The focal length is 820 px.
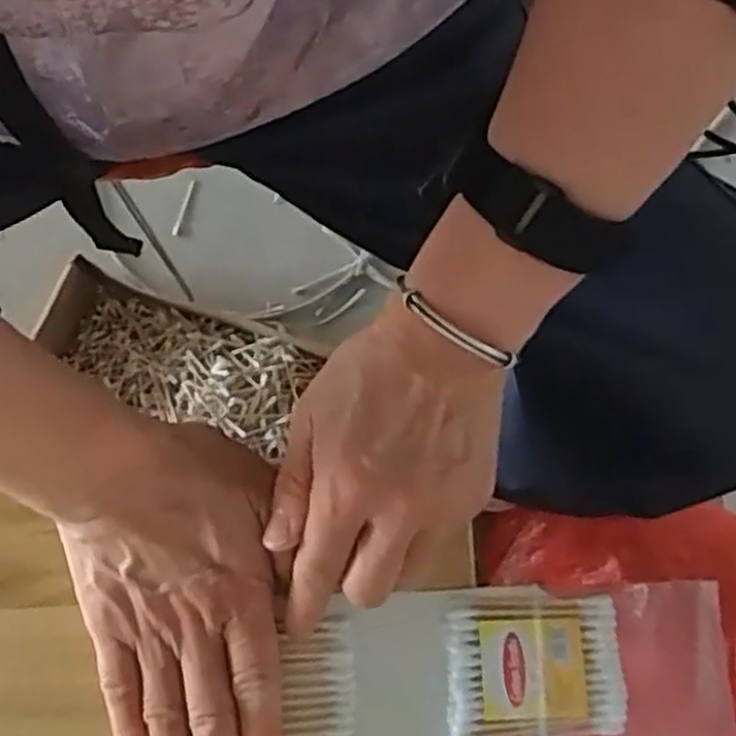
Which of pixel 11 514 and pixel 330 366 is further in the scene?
pixel 11 514

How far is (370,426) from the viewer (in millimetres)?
323

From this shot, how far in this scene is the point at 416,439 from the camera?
0.33 metres

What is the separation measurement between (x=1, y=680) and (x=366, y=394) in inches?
8.05

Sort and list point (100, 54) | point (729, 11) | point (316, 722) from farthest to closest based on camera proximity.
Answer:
point (316, 722), point (100, 54), point (729, 11)

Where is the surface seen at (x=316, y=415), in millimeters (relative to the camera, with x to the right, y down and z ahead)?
(-21, 19, 335)

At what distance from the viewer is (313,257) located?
2.962ft

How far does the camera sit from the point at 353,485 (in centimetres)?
31.8

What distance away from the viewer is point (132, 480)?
12.71 inches

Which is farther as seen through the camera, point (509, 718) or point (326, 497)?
point (509, 718)

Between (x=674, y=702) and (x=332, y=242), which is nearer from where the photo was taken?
(x=674, y=702)

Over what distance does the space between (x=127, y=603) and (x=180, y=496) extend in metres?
0.05

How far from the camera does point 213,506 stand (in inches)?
13.18

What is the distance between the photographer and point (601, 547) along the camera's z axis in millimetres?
760

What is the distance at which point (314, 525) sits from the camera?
32.8cm

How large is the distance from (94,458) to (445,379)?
141 millimetres

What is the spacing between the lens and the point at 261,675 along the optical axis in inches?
13.56

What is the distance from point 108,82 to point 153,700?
25.0cm

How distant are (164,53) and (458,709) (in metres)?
0.29

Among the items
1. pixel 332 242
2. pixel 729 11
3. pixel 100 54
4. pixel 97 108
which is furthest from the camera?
pixel 332 242

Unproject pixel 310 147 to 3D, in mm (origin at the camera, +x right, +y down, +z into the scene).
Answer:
(-31, -118, 432)

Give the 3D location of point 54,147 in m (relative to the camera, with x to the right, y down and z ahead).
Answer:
(-0.141, -0.099, 0.360)

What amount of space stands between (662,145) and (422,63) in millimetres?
161
